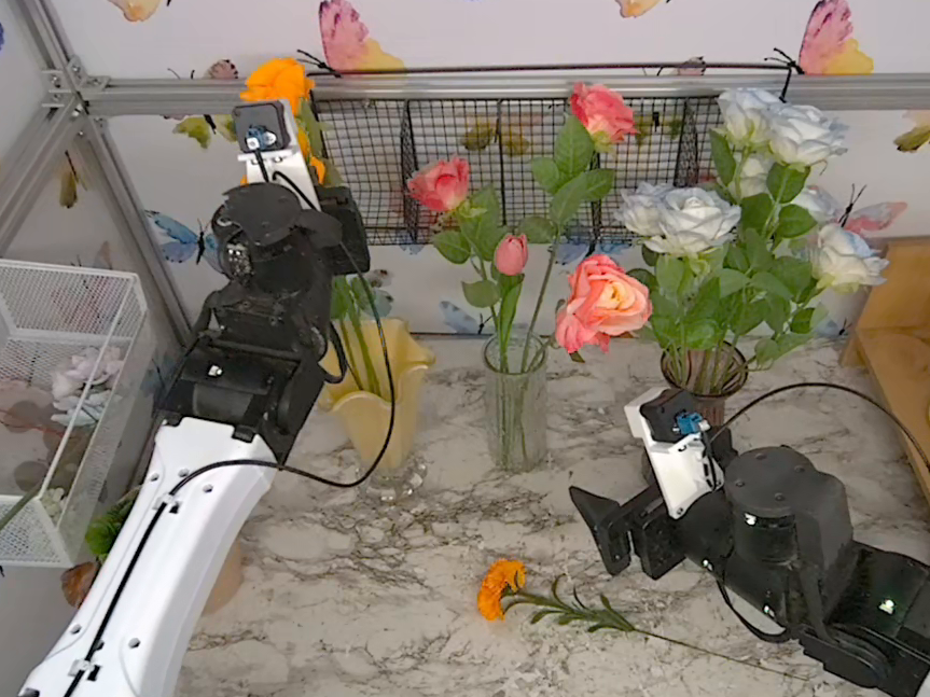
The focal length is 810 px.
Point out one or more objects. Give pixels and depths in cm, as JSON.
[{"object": "white rose", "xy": [680, 220], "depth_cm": 76.2}, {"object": "pink rose lower small", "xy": [511, 252], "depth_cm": 87.2}, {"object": "pink rose pile top", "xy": [606, 303], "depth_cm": 66.6}, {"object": "white rose", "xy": [665, 217], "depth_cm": 76.2}, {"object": "clear ribbed glass vase", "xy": [515, 363], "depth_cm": 99.3}]
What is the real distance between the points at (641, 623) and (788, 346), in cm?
35.7
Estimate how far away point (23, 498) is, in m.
0.596
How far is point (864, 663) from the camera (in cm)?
49.3
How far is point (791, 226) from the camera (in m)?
0.803
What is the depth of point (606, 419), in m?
1.139
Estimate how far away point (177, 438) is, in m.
0.496
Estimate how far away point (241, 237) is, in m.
0.497
